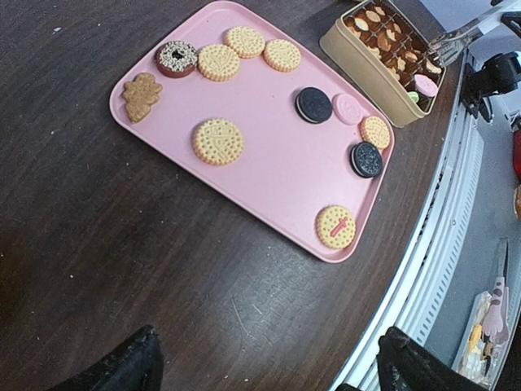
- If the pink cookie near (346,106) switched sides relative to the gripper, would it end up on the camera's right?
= no
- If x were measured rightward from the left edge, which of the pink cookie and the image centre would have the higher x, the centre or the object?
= the object
